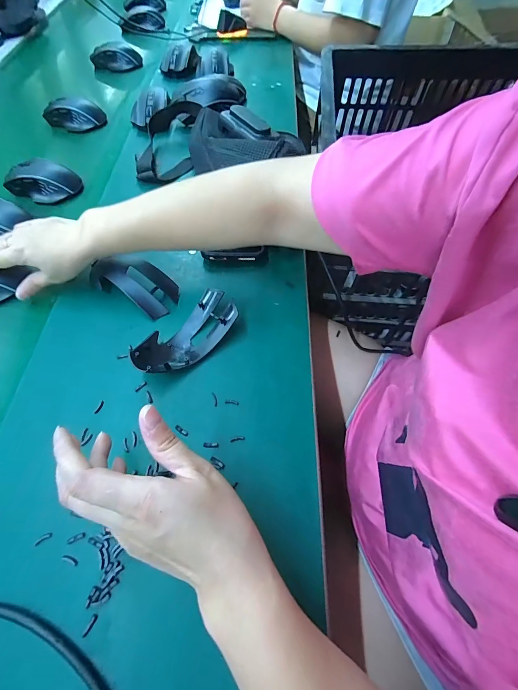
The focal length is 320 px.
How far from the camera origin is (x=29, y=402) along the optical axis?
30.2 cm

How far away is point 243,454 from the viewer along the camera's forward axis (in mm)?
293

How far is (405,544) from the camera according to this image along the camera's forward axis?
0.310 meters

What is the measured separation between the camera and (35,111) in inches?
36.69

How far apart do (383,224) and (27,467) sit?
35.6cm

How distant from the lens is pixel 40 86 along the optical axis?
918 millimetres

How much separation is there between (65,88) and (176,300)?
1179 mm

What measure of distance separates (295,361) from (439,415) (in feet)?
0.456

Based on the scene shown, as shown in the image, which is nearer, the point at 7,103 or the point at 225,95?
the point at 225,95

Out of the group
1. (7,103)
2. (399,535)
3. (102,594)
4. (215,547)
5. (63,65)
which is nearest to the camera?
(215,547)

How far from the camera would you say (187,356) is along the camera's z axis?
0.333 meters

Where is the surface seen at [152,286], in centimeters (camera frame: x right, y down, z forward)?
(-12.3, -6.8, 35.6)

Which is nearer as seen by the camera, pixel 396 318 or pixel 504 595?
pixel 504 595

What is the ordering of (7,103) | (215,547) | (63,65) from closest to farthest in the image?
(215,547) → (7,103) → (63,65)

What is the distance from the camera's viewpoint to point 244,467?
0.287 metres

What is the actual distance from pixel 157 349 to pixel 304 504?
0.196 metres

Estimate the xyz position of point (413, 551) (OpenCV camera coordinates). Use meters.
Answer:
(0.132, 0.179, 0.303)

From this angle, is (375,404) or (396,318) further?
(396,318)

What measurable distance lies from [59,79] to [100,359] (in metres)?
1.227

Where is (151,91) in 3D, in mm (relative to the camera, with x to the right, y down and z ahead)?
(-190, -445, 528)

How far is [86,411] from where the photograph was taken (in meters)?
0.304

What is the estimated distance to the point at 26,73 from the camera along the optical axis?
2.873 ft

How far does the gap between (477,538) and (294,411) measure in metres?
0.157
